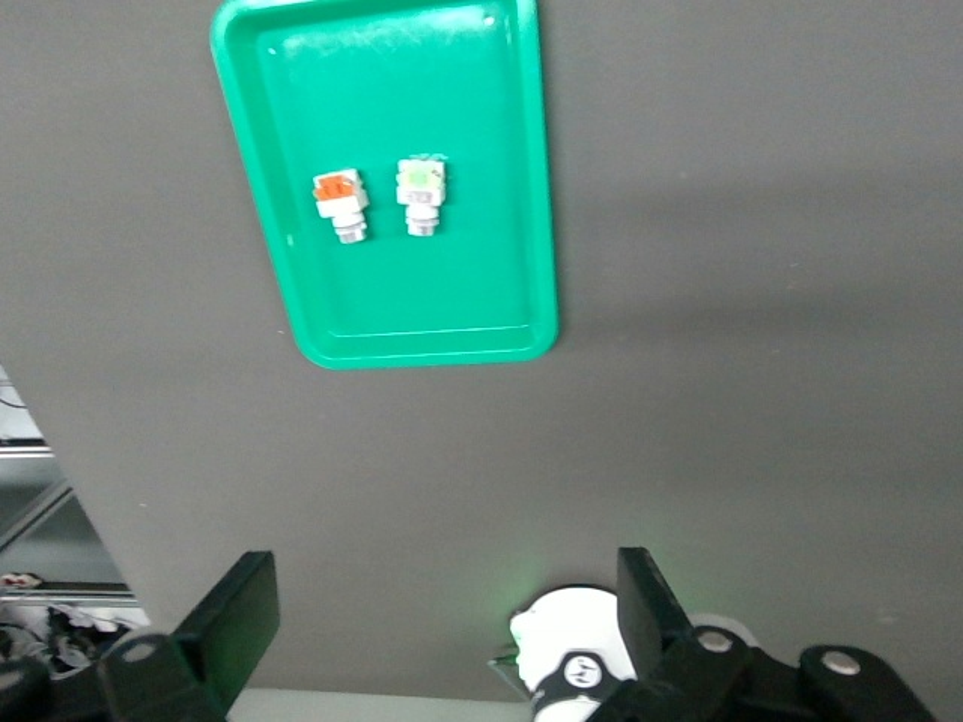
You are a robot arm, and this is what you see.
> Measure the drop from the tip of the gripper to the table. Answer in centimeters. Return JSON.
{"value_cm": 42.4}
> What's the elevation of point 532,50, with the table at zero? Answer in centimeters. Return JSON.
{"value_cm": 3.0}
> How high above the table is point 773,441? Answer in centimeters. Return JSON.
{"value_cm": 0.0}
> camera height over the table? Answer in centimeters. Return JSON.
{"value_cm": 53.7}
